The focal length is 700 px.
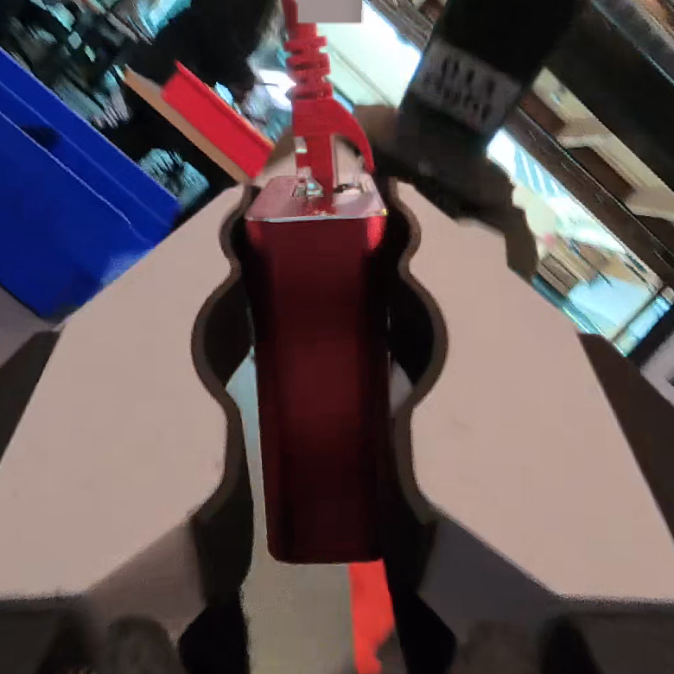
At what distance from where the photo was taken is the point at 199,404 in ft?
0.273

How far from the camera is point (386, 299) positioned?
0.121 meters

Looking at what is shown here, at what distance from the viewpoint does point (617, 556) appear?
6.9 centimetres

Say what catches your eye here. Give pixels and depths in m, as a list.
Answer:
- red metal switch (318,387): 0.122 m

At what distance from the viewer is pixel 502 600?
0.068 meters

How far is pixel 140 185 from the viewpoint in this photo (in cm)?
68.2
